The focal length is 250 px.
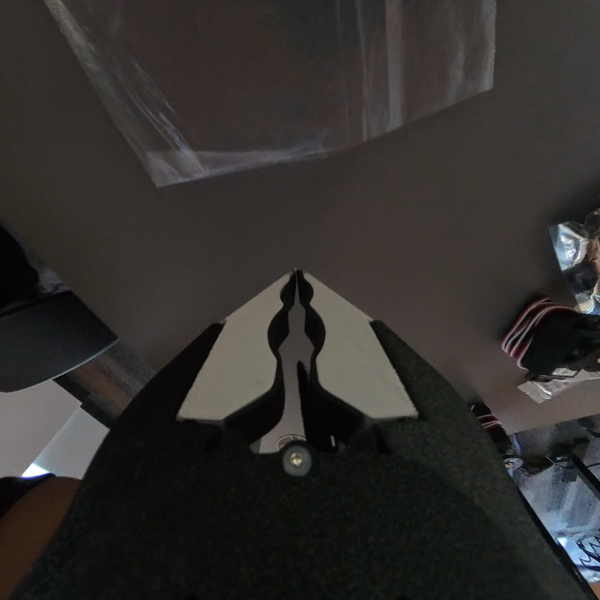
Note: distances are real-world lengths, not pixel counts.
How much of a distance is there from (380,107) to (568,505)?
348.8 centimetres

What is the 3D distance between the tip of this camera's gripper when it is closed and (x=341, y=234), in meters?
0.036

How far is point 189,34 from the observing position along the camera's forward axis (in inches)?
4.27

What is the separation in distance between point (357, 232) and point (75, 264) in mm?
180

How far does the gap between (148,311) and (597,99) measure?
280 millimetres

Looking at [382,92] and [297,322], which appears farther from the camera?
[297,322]

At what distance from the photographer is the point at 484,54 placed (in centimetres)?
11.3

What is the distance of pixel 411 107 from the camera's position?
12.3 cm

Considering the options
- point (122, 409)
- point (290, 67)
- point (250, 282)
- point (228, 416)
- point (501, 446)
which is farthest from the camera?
point (122, 409)

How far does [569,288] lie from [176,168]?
0.262 metres

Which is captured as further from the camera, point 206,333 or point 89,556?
point 206,333

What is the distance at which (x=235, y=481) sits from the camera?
0.048 m

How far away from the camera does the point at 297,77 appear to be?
0.116 meters

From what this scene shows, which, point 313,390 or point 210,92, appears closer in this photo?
point 313,390

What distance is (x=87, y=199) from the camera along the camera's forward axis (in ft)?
0.464

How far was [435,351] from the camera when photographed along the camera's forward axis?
203mm

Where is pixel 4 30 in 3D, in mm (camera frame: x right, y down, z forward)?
(-126, -115, 107)

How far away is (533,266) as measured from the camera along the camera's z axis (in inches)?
6.55

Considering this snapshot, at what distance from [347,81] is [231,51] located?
5.4 centimetres

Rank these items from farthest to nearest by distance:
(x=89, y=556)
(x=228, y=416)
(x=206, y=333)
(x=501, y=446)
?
(x=501, y=446) → (x=206, y=333) → (x=228, y=416) → (x=89, y=556)

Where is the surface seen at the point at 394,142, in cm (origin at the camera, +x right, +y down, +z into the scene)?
(4.9, -8.1, 13.0)

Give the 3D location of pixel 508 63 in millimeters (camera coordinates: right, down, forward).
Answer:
(95, -108, 115)

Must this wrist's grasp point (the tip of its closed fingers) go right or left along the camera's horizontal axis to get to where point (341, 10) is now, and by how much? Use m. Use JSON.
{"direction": "right", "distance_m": 0.018}

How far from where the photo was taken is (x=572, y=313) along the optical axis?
0.515 feet

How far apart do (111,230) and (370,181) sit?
15.4cm

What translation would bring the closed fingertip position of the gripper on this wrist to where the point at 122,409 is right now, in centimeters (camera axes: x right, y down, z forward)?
(-94.4, 59.5, 118.4)

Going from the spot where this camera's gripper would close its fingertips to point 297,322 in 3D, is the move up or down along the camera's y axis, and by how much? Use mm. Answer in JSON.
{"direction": "down", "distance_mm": 31}
